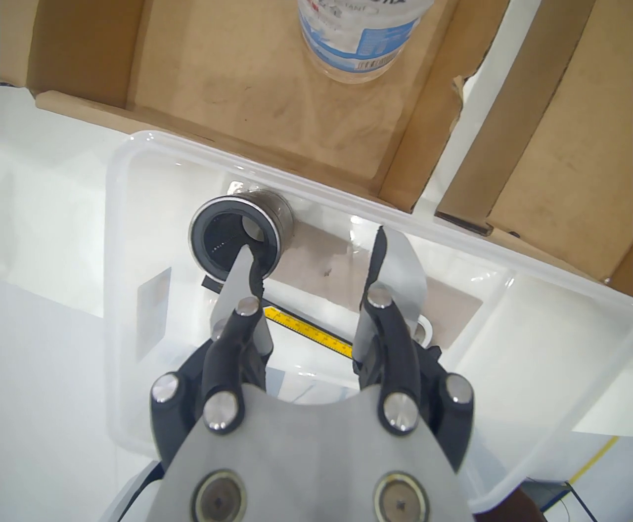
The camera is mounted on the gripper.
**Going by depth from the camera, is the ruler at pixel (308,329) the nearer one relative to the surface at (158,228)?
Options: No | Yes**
No

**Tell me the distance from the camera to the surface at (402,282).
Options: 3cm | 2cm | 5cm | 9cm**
9cm

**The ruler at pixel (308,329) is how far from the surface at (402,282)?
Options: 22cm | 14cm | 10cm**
14cm

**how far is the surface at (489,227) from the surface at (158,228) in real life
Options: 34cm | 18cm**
18cm

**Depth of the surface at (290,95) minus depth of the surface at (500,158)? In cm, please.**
3cm

